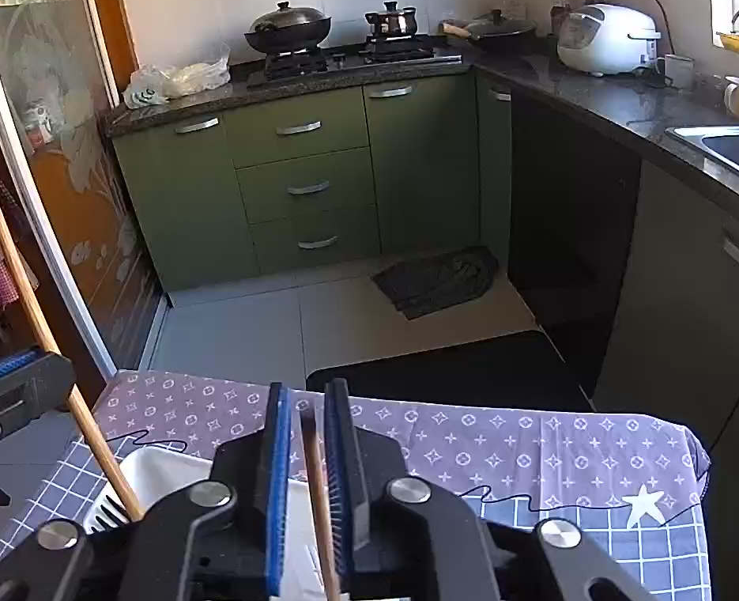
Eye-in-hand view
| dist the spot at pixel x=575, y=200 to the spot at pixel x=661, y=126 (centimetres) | 32.2 |
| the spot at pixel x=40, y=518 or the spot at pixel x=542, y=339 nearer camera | spot at pixel x=40, y=518 |
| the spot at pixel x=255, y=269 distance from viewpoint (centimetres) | 181.8 |
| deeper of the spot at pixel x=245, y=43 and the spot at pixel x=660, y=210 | spot at pixel x=245, y=43 |
